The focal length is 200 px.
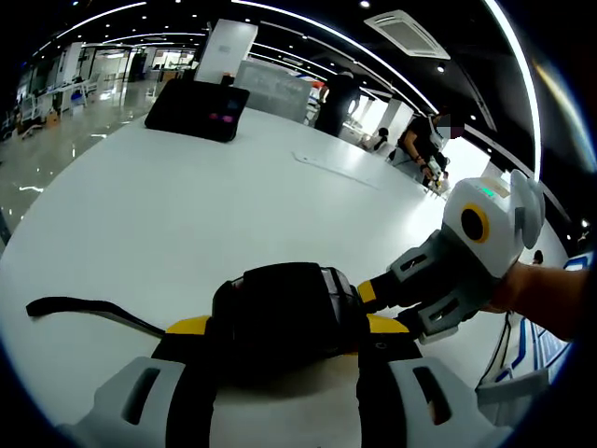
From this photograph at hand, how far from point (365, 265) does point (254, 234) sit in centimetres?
15.7

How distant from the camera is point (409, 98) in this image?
12.666 feet

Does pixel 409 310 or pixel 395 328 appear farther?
pixel 409 310

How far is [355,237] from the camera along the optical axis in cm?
30.7

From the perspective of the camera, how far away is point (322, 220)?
304 mm

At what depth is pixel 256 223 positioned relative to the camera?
241 millimetres

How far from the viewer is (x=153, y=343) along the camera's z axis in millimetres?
95

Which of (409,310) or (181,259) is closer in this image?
(409,310)

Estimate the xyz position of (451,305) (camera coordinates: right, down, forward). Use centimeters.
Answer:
(12.5, 6.2, 11.0)

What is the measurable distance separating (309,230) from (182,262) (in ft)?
0.559

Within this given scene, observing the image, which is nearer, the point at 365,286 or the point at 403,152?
the point at 365,286

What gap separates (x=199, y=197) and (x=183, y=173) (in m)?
0.068

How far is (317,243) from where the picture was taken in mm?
258

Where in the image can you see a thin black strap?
(82, 305)

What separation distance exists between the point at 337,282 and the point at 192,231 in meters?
0.163

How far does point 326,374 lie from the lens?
0.418ft

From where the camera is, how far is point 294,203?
309 mm

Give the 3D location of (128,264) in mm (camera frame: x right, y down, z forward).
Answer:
(-146, 33, 128)
